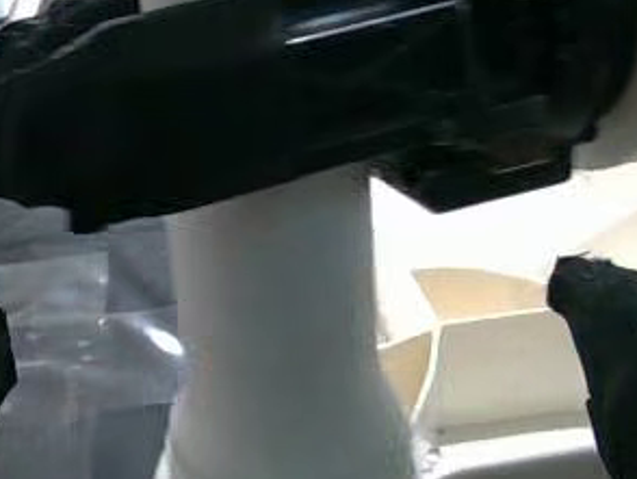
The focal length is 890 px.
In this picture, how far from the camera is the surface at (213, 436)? 176 millimeters
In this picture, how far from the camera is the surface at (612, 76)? 126 millimeters
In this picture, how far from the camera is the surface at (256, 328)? 160 millimeters
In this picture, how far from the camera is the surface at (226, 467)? 176 millimeters
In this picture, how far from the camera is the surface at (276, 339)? 161 millimeters
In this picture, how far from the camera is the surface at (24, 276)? 328 millimeters
